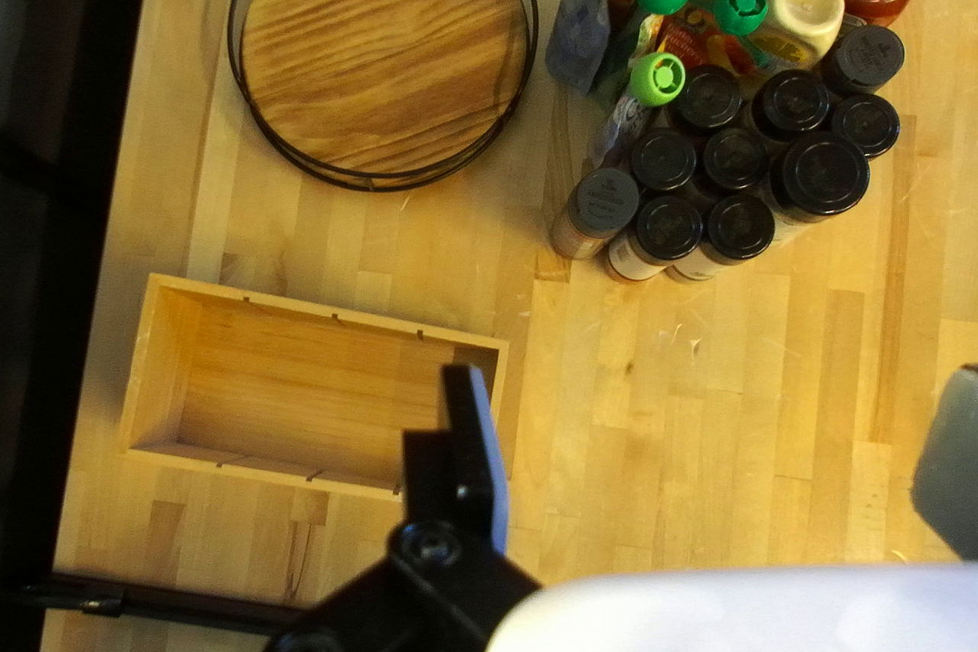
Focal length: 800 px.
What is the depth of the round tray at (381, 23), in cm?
64.9
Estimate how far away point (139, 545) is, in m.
0.643
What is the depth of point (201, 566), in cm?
63.8
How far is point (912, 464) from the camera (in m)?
0.609
